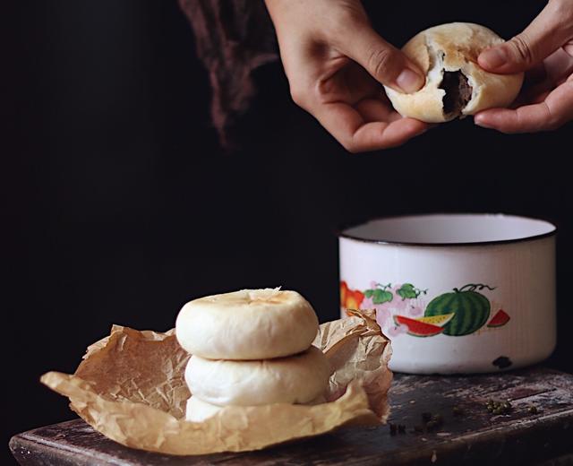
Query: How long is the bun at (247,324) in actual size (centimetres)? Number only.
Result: 7
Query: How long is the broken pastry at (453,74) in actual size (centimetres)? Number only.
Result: 8
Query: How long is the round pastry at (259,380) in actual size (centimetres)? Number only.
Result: 7
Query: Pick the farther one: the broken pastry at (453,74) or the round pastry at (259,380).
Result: broken pastry
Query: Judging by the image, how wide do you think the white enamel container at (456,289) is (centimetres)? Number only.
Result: 13
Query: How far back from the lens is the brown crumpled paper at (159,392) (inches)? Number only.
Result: 31
